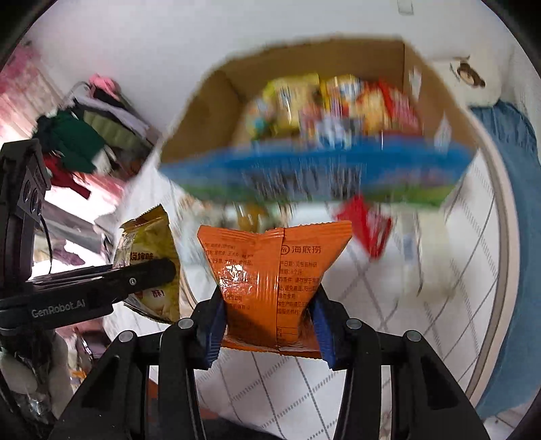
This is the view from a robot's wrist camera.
what is distance of point [183, 290] to the camera 29.3 cm
what is distance of point [107, 156] to the camera 116.0 cm
what is distance of point [131, 142] to the camera 126.4 cm
what is distance of point [197, 150] to the camera 29.1 cm
